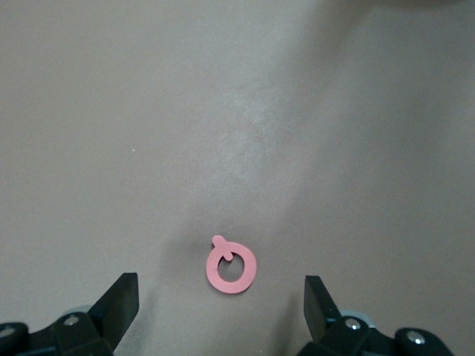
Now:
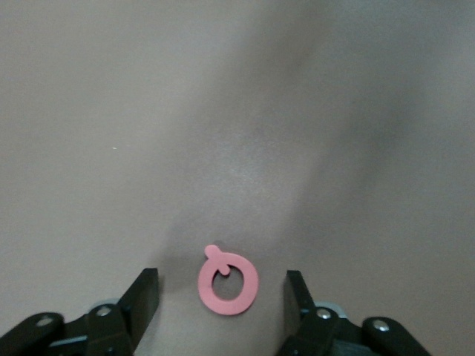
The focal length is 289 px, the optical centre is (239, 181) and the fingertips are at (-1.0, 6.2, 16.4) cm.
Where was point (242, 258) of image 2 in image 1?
[243, 247]
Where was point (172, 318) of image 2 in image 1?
[182, 296]
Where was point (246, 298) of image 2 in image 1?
[245, 280]
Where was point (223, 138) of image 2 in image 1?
[229, 144]
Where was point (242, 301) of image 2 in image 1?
[242, 282]
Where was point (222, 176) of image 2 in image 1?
[227, 177]
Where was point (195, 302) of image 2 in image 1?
[202, 282]
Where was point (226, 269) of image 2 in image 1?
[230, 256]
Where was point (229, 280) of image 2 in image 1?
[231, 264]
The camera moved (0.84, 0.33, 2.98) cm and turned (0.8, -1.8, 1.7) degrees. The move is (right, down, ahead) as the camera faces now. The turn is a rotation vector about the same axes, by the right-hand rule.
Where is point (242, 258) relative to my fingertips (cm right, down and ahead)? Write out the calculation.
In image 1: (243, 247)
Lens distortion: small
With the camera's turn undone = (243, 247) rotated by (-0.8, 1.8, -1.7) degrees = (254, 251)
Shift in x = 254 - 242 = 12 px
Pixels from centre = 254 - 239 = 15 px
Depth = (focal length · move right - pixels from centre · move ahead) / shift = (289 · 0.84 - 15 · 2.98) / 12 = (242.76 - 44.7) / 12 = 198.06 / 12 = 16.5 cm
Right of the camera = (x - centre x) · depth / focal length = (242 - 239) · 16.5 / 289 = 0.2 cm
Down from the camera = (y - centre y) · depth / focal length = (258 - 181) · 16.5 / 289 = 4.4 cm
Offset = (right, down, depth) - fingertips = (0.2, 4.4, 16.5) - (-1.0, 6.2, 16.4) = (1.2, -1.8, 0.1) cm
Between the fingers? maybe
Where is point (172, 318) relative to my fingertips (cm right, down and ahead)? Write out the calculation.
In image 1: (182, 296)
Lens distortion: small
With the camera's turn undone = (182, 296) rotated by (-0.8, 1.8, -1.7) degrees = (195, 302)
Shift in x = 195 - 172 = 23 px
Pixels from centre = 195 - 239 = -44 px
Depth = (focal length · move right - pixels from centre · move ahead) / shift = (289 · 0.84 - (-44) · 2.98) / 23 = (242.76 - (-131.12)) / 23 = 373.88 / 23 = 16.3 cm
Right of the camera = (x - centre x) · depth / focal length = (172 - 239) · 16.3 / 289 = -3.8 cm
Down from the camera = (y - centre y) · depth / focal length = (318 - 181) · 16.3 / 289 = 7.7 cm
Offset = (right, down, depth) - fingertips = (-3.8, 7.7, 16.3) - (-1.0, 6.2, 16.4) = (-2.8, 1.5, -0.1) cm
Between the fingers? maybe
